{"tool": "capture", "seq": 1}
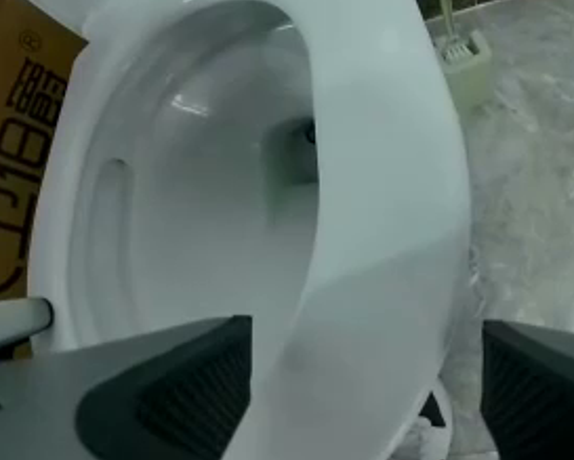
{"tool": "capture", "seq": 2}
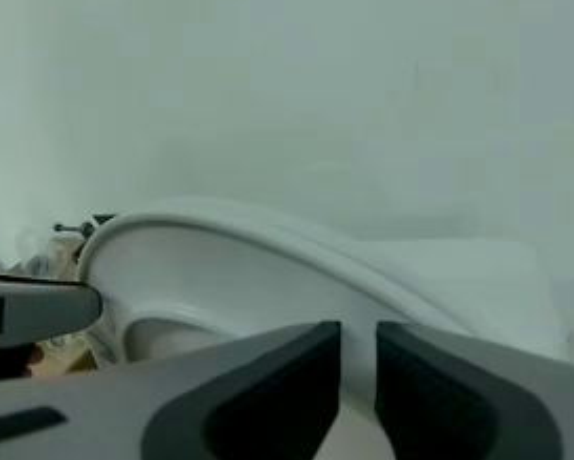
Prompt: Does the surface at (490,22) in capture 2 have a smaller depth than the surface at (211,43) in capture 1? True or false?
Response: true

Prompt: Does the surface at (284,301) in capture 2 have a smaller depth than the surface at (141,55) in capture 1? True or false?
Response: true

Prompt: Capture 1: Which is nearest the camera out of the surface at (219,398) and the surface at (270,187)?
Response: surface at (219,398)

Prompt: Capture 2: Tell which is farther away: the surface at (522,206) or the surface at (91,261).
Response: surface at (522,206)

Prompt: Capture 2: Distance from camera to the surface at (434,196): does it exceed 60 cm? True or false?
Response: false

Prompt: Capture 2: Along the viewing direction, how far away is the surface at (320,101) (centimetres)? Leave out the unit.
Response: 30.1

